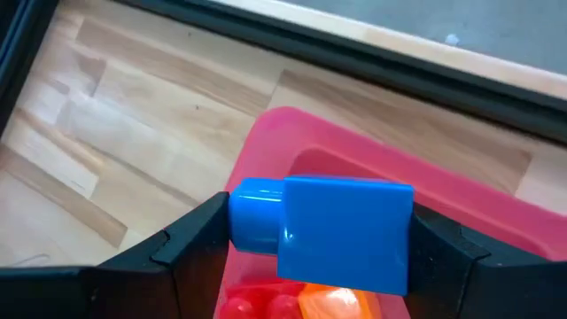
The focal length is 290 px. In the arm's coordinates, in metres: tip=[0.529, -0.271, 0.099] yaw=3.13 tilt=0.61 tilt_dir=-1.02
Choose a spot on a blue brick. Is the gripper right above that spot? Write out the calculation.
Blue brick: at (332, 232)
Where the gripper would land: (310, 208)
Error right in the picture: about 0.012 m
Error up in the picture: about -0.007 m
Picture right, in the arm's axes = (cos(yaw), sin(yaw)) = (cos(3.13), sin(3.13)) = (-1.000, 0.012)
Picture up, in the arm's axes = (-sin(yaw), cos(yaw)) = (-0.012, -1.000)
Move = error right * picture right + error up * picture up = 0.012 * (-1.000, 0.012) + (-0.007) * (-0.012, -1.000) = (-0.012, 0.007) m
Target = tip + move = (0.529, -0.271) + (-0.012, 0.007) = (0.517, -0.264) m
Length of the move = sqrt((-0.012)^2 + 0.007^2) = 0.014 m
Lined up (within 0.02 m)? 0.014 < 0.02, so yes
